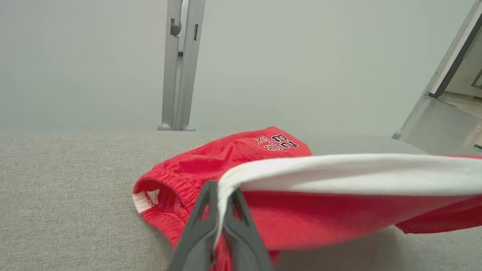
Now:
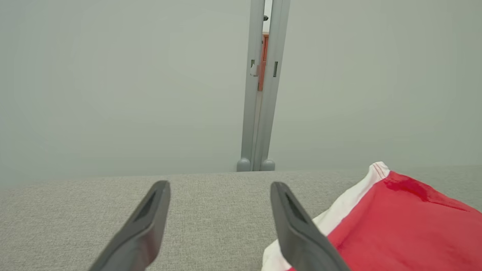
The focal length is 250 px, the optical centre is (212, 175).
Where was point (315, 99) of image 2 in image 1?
[233, 69]
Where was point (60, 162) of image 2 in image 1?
out of view
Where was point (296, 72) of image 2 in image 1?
[215, 38]
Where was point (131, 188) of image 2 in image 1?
[25, 139]
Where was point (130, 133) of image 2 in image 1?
[34, 87]
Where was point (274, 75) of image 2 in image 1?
[194, 39]
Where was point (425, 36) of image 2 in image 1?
[329, 19]
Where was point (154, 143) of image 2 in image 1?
[64, 101]
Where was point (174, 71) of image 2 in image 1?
[86, 20]
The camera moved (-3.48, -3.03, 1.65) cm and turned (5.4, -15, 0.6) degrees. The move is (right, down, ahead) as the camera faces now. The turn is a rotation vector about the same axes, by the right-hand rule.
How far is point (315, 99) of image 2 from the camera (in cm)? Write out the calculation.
In image 1: (233, 69)
Lens distortion: small
Without the rotation = (233, 69) rotated by (-5.4, 15, -0.6) degrees = (299, 90)
Parallax in x = 299 - 315 = -16 px
Pixels from centre = 299 - 212 = 87 px
Depth = (focal length · move right - pixels from centre · move ahead) / parallax = (250 · (-3.48) - 87 · 1.65) / (-16) = (-870 - 143.55) / (-16) = -1013.55 / (-16) = 63.3 cm
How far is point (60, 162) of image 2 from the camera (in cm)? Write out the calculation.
In image 1: out of view, so can't triangulate
Depth by eye ≈ 66.8 cm
